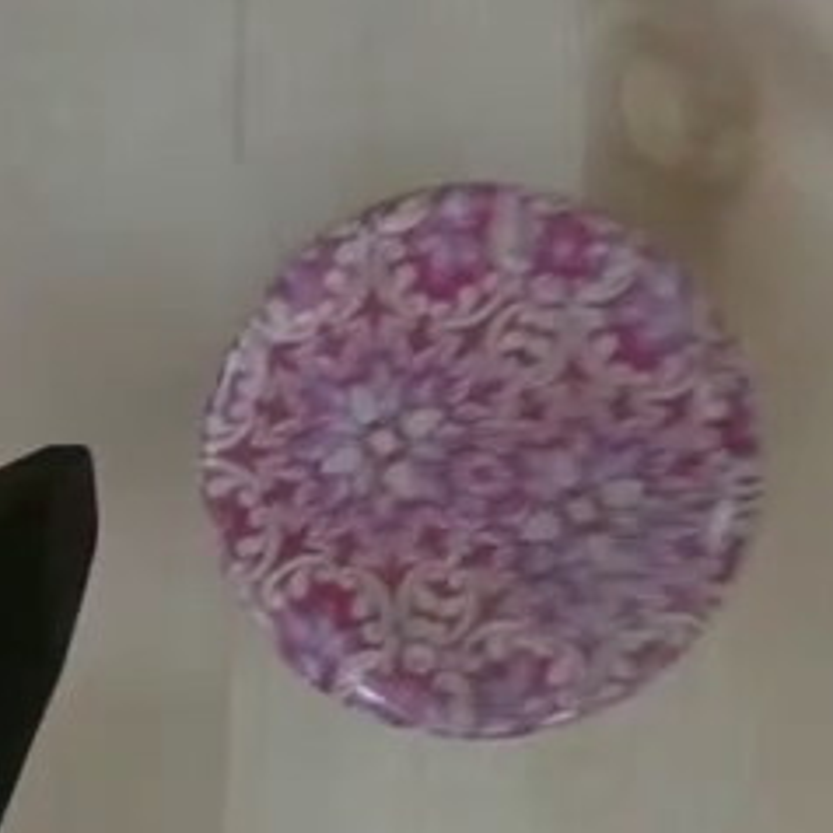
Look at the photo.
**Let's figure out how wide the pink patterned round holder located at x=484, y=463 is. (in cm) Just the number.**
6.0

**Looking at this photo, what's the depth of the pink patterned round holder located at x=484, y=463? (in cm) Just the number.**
12.3

